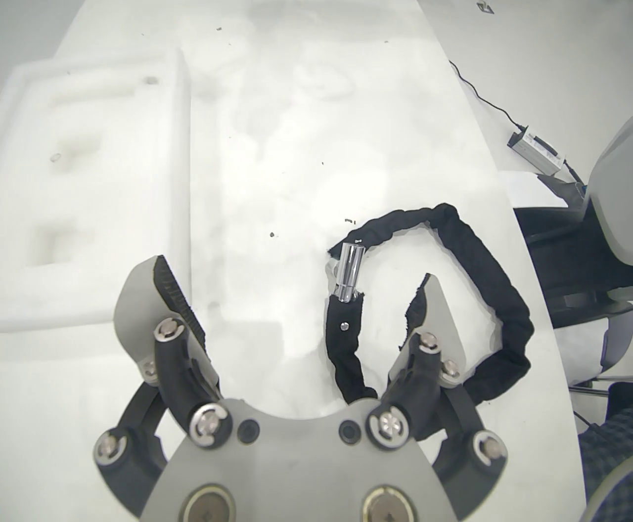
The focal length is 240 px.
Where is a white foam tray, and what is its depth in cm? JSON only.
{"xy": [95, 135], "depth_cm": 22.5}
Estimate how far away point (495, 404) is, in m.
0.20
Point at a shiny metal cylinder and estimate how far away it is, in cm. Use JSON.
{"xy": [348, 267], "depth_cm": 19.5}
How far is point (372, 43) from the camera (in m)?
0.35
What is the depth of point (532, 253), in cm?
56.6
